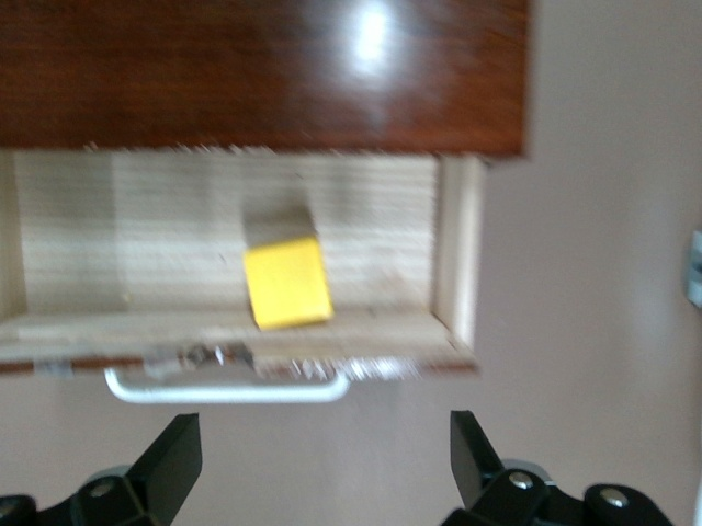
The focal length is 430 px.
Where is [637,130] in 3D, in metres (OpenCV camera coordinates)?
(0.306, -0.145, 0.453)

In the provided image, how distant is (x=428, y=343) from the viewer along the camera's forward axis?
0.29m

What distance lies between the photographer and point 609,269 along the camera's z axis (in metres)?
0.47

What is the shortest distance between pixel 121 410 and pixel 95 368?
0.23 meters

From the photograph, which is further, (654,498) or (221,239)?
(654,498)

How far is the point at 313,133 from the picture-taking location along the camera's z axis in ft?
0.71

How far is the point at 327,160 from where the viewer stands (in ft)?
1.00

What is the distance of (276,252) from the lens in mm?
279

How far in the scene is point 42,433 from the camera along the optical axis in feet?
1.40

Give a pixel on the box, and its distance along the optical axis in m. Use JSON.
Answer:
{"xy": [289, 284], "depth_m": 0.280}

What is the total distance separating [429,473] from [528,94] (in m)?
0.41

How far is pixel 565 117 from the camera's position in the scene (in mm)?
445

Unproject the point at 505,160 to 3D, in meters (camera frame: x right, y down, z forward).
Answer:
(0.084, -0.058, 0.235)

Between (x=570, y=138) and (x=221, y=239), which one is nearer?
(x=221, y=239)

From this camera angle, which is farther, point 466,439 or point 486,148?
point 486,148

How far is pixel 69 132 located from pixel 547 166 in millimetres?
424

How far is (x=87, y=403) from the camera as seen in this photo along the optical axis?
1.408ft

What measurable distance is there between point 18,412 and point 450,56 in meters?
0.51
